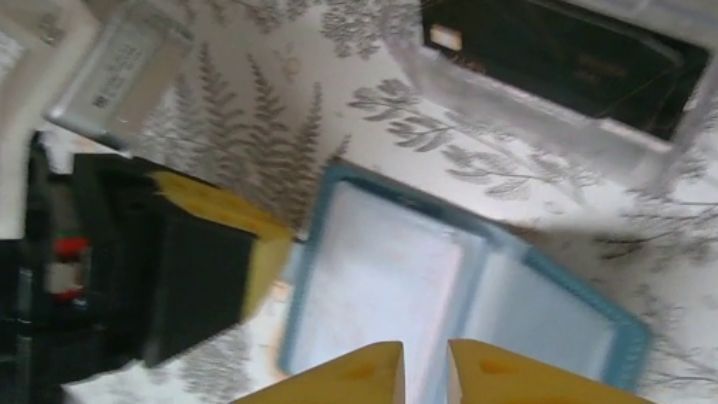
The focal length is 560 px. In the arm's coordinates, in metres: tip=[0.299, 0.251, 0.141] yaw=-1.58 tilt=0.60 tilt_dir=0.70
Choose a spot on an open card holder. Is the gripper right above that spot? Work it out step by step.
Open card holder: at (430, 298)
Spot straight below the gripper: (560, 248)
Gap right in the image ≈ -0.051 m
Gap up in the image ≈ -0.021 m
Image right, in the arm's axes = (cos(yaw), sin(yaw)) = (cos(-1.58), sin(-1.58)) = (-0.009, -1.000)
Image up, in the arm's axes = (-sin(yaw), cos(yaw)) = (1.000, -0.009)
Move = gap right × image right + gap up × image up = -0.051 × (-0.009, -1.000) + (-0.021) × (1.000, -0.009) = (-0.021, 0.051) m
Target = tip + move = (0.299, 0.251) + (-0.021, 0.051) = (0.278, 0.302) m
Distance to move = √((-0.021)² + 0.051²) = 0.055 m
Lined up (within 0.02 m)? 0.055 ≥ 0.02, so no
